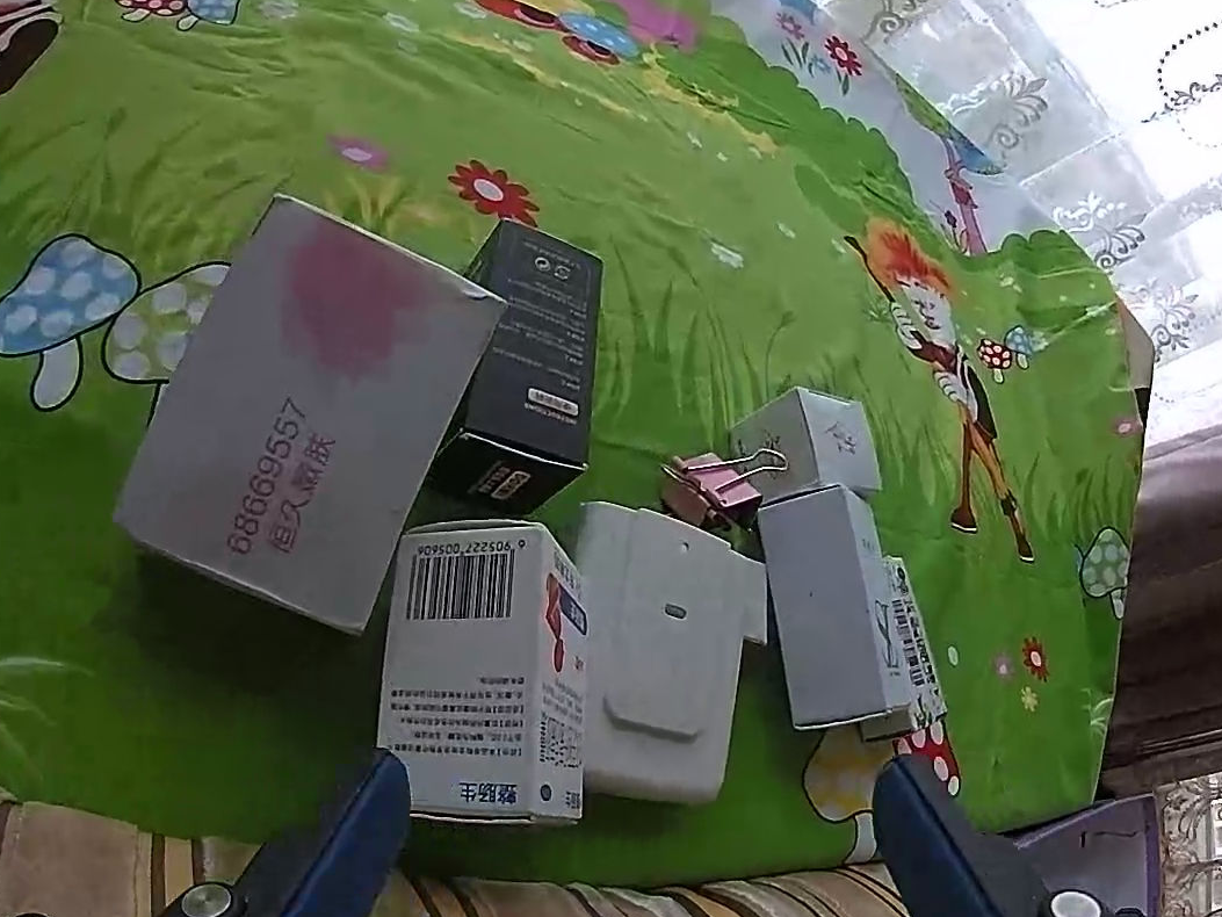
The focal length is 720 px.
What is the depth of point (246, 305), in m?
0.138
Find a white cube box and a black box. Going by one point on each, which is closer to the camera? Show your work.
White cube box: pixel (822, 434), depth ≈ 26.2 cm
Black box: pixel (512, 449), depth ≈ 18.7 cm
Depths: 18.7 < 26.2
Closer to the camera: black box
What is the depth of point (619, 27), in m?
0.373
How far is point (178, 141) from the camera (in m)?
0.186
